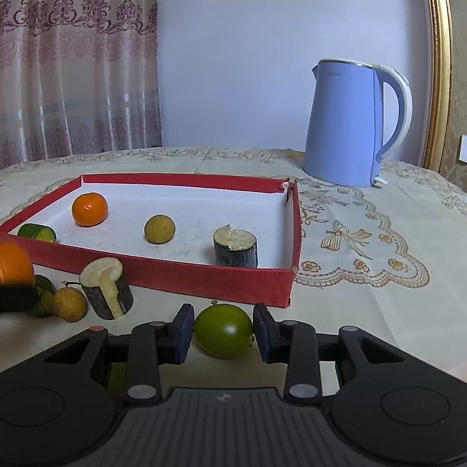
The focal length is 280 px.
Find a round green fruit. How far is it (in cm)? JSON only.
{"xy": [223, 330], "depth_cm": 13.2}
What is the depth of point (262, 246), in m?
0.27
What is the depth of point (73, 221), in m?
0.32
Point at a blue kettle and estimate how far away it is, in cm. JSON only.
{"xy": [347, 123], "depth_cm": 40.7}
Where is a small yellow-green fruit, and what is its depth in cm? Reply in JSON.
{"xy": [159, 229], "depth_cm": 26.2}
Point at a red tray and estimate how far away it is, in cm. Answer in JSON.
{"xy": [188, 280], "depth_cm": 19.9}
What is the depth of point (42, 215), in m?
0.31
